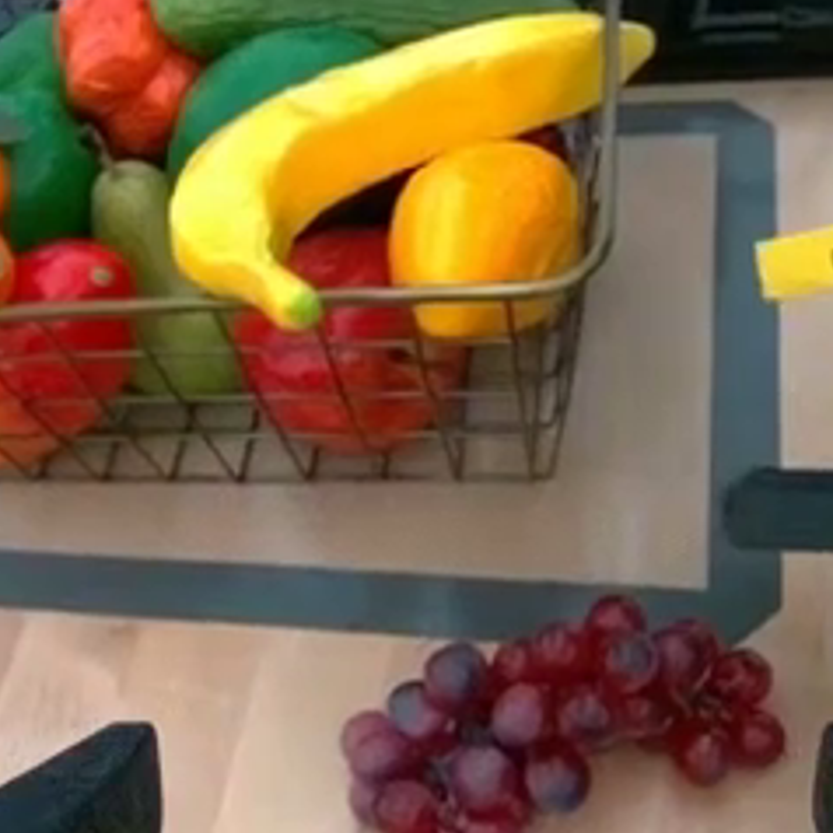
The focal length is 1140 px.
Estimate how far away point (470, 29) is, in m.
0.363
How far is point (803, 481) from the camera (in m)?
0.279
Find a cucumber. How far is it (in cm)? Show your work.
Pixel: (246, 1)
Endpoints: (152, 8), (572, 8)
Apparent size = 572 - 152 = 420 px
Real size ≈ 14.6 cm
Distance = focal length × real size / apparent size = 1140 × 14.6 / 420 = 39.6 cm
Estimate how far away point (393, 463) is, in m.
0.432
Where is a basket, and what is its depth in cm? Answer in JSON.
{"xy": [449, 414], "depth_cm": 43.2}
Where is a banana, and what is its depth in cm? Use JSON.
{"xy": [488, 82], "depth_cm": 35.6}
